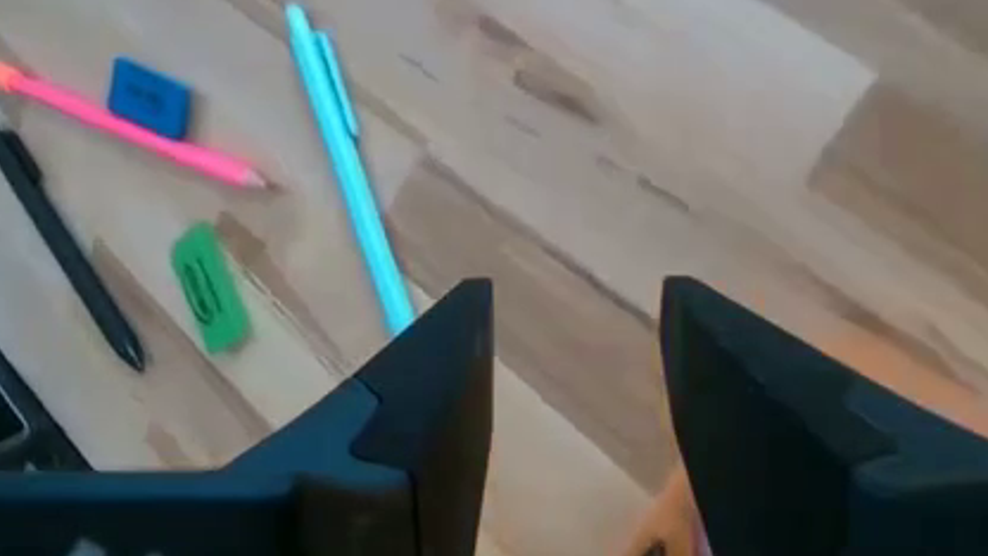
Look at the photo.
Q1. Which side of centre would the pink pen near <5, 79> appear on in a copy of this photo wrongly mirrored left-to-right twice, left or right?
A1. left

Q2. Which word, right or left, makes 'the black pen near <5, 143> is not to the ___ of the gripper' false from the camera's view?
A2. left

